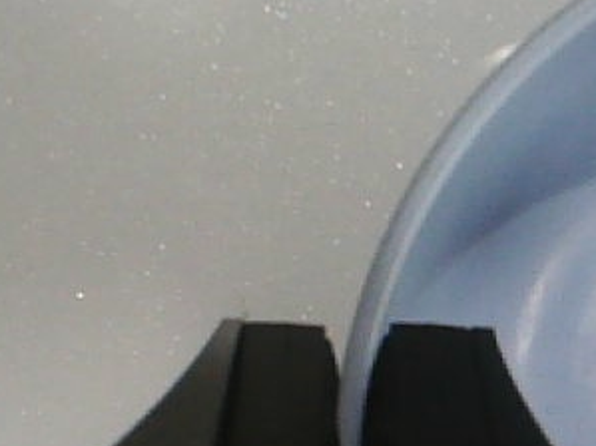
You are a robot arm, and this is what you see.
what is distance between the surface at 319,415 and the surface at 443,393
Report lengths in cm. About 1.4cm apart.
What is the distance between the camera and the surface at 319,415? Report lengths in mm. Roughly 98mm.
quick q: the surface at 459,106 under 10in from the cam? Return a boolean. true
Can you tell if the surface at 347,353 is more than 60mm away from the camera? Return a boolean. true
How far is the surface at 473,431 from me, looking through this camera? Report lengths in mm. That's 96mm.
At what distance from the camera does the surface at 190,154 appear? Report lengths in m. It's roughly 0.171m from the lens.
